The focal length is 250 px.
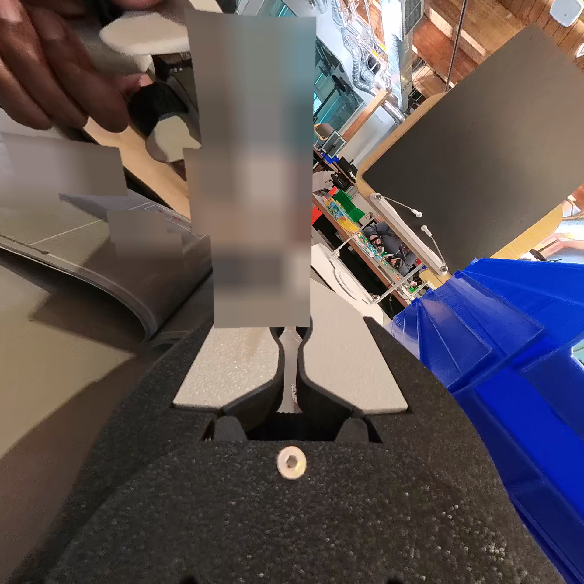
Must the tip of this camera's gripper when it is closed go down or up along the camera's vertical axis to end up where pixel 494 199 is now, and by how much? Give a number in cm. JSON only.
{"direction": "up", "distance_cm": 16.4}

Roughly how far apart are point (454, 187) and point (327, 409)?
551 mm

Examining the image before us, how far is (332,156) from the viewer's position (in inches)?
146.81

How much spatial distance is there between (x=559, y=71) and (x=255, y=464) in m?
0.786

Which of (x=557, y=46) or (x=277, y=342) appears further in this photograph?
(x=557, y=46)

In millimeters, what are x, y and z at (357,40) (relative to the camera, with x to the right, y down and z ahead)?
(1332, -5108, 4979)

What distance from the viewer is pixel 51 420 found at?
0.114 meters

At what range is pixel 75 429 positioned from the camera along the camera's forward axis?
4.63 inches

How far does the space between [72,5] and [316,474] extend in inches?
9.63

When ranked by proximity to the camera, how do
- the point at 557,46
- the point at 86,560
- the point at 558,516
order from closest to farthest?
the point at 86,560 → the point at 558,516 → the point at 557,46

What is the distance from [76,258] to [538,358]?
0.269m

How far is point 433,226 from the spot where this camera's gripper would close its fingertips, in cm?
45.3

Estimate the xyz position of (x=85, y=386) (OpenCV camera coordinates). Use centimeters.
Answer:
(-11.0, 5.0, 13.0)

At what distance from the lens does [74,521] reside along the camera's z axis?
0.146 ft

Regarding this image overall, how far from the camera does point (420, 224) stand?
1.596ft

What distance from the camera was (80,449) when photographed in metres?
0.115

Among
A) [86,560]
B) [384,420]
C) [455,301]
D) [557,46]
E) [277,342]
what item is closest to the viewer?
[86,560]

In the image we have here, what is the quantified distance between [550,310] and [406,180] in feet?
1.324

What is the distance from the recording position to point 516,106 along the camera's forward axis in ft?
1.484

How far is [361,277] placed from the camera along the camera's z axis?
182.9 cm

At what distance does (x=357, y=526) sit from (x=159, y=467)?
3.8cm

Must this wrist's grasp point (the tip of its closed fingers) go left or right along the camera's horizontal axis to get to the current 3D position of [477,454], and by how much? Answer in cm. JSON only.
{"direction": "right", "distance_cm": 4.3}

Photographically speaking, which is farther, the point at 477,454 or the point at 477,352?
the point at 477,352

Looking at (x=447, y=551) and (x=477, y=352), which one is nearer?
(x=447, y=551)

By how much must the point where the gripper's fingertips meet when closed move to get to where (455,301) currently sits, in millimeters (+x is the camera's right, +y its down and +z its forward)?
(187, 19, 134)

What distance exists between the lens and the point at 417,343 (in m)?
0.251

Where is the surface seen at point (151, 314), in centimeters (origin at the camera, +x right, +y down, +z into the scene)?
(-8.9, 1.4, 15.6)
